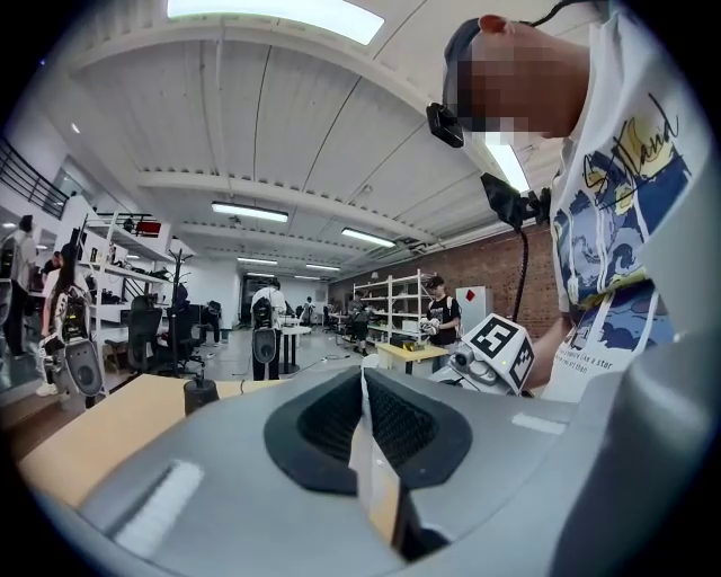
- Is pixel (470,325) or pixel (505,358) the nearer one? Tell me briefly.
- That's pixel (505,358).
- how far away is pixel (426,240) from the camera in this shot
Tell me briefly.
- It's 370 centimetres away.
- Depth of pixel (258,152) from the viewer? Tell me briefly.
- 153 centimetres or so.
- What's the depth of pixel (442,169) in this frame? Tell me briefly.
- Roughly 181 centimetres.
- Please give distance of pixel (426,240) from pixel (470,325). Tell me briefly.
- About 211 centimetres apart.
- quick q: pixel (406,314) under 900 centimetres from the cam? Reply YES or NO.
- YES.
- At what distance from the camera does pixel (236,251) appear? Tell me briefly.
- Roughly 470 centimetres.
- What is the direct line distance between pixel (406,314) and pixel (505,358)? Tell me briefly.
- 390 centimetres
